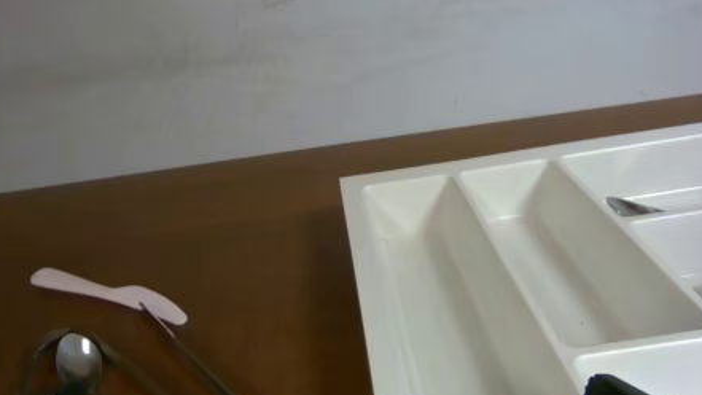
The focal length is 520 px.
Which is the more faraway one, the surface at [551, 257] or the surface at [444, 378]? The surface at [551, 257].
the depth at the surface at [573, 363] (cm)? 24.8cm.
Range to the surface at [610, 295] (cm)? 33.7cm.
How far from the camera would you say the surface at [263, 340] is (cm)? 35.5cm.
